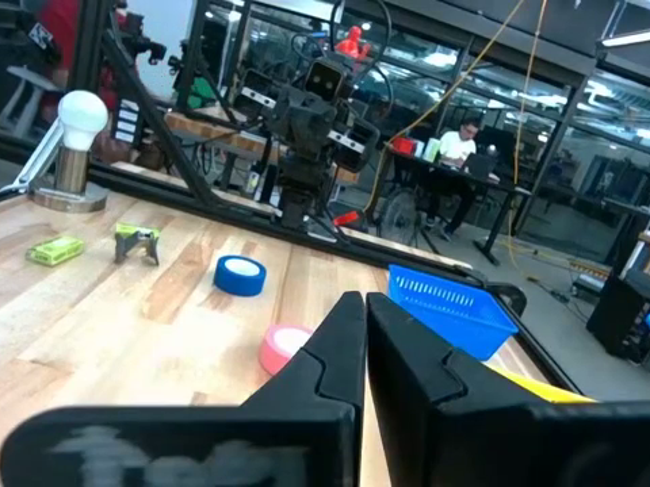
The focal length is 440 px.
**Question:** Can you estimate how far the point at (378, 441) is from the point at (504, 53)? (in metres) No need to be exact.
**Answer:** 4.1 m.

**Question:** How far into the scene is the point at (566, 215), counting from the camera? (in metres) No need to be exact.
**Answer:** 4.2 m.

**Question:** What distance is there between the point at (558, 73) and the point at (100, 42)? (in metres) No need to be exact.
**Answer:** 4.0 m.

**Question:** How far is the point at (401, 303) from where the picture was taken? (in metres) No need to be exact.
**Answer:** 0.5 m.

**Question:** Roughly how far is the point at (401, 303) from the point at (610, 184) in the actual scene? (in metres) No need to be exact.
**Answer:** 4.5 m.

